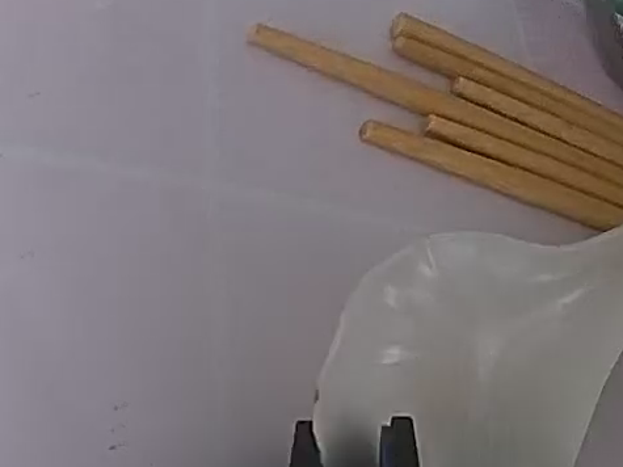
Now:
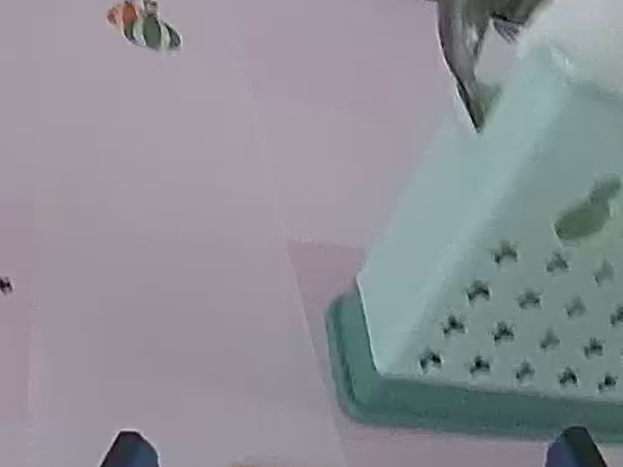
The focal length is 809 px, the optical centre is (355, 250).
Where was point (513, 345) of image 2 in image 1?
out of view
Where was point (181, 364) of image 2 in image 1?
out of view
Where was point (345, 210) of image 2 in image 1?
out of view
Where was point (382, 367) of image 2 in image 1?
out of view
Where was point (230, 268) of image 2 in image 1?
out of view
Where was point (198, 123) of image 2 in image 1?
out of view
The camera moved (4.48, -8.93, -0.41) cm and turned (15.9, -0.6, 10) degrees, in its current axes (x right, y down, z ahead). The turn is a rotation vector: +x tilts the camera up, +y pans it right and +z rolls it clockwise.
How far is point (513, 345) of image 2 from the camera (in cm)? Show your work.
In image 1: out of view, so can't triangulate
Estimated depth ≈ 25.7 cm
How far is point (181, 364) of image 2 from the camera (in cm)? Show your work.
In image 1: out of view, so can't triangulate
Estimated depth ≈ 25.7 cm
